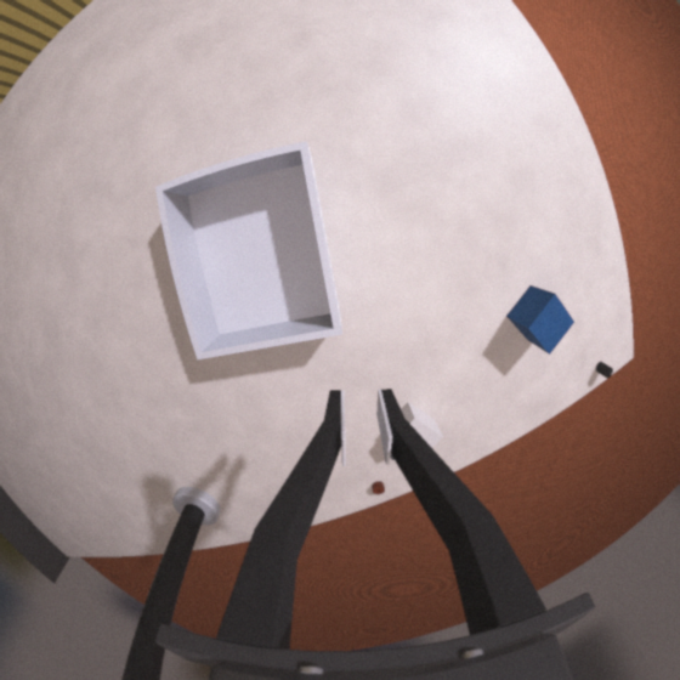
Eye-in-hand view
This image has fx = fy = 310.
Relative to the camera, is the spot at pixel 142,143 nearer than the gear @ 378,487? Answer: yes
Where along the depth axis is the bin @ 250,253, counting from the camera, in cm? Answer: 33.1 cm
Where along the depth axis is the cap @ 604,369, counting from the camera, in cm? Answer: 37.6 cm
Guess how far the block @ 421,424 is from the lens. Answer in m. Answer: 0.367 m
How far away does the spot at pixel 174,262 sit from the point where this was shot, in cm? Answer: 27.2 cm
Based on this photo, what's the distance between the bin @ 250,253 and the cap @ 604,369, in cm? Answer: 55.7 cm
